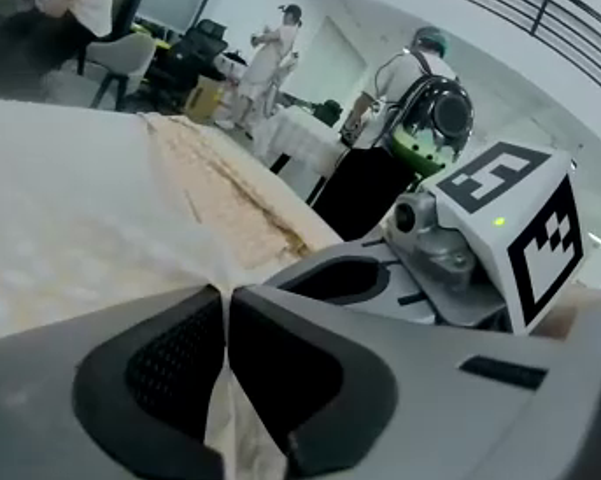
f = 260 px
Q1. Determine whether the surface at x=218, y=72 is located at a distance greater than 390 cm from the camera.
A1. no

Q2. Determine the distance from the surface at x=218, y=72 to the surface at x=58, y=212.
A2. 302.6 cm

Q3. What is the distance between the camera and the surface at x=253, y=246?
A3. 42.2 cm

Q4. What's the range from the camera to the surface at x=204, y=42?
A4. 180.4 cm

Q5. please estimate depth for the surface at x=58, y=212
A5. 22.5 cm

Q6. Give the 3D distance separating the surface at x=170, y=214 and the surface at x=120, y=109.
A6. 102.1 cm

